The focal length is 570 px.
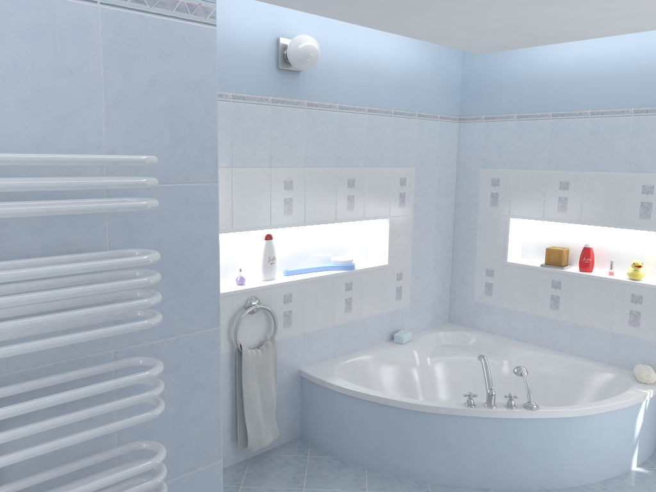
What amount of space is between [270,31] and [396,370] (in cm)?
227

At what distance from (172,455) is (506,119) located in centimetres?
343

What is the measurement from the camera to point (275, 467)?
126 inches

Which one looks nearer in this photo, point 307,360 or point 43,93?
point 43,93

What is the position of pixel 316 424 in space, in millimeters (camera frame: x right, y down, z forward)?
(-67, 1068, 3402)

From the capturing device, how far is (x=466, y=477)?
302cm

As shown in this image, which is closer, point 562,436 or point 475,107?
point 562,436

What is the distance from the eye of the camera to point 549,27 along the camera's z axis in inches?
113

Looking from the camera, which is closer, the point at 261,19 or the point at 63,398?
the point at 63,398

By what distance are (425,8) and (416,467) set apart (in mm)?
2328

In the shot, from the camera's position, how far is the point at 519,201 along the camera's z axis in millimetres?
3976

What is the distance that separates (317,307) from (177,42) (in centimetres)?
249

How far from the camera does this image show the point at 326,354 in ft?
11.9

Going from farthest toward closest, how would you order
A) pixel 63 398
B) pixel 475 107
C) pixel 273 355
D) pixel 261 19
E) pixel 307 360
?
pixel 475 107 > pixel 307 360 > pixel 273 355 > pixel 261 19 > pixel 63 398

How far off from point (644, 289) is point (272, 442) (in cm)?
242

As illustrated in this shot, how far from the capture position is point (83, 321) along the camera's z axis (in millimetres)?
1056

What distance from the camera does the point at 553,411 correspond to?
2950mm

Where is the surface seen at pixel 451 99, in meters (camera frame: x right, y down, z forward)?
(0.91, -1.08, 4.18)

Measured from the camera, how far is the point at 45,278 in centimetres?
105

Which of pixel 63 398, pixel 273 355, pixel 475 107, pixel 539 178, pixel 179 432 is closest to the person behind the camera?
pixel 63 398

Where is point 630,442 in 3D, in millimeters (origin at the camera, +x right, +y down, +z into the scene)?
(1693, 1100, 3184)

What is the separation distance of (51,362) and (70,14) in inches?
25.2

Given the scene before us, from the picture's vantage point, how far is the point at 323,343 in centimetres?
359
